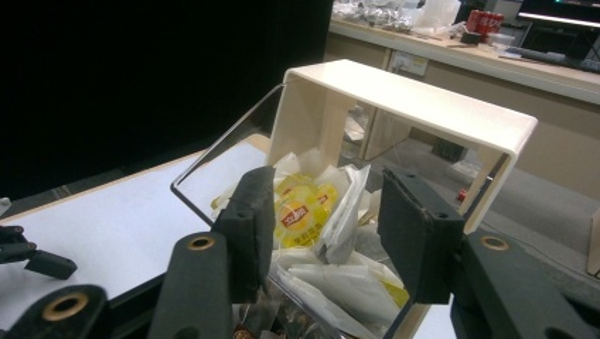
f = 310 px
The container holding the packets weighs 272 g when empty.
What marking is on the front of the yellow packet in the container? A red logo with pale lettering
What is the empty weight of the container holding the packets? The container weighs 272 g when empty.
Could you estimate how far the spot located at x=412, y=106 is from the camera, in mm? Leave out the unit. 165
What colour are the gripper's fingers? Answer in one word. Black
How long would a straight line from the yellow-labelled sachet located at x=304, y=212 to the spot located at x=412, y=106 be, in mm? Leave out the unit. 81
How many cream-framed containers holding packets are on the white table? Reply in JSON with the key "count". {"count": 1}
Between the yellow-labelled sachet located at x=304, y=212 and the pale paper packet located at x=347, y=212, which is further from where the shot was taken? yellow-labelled sachet
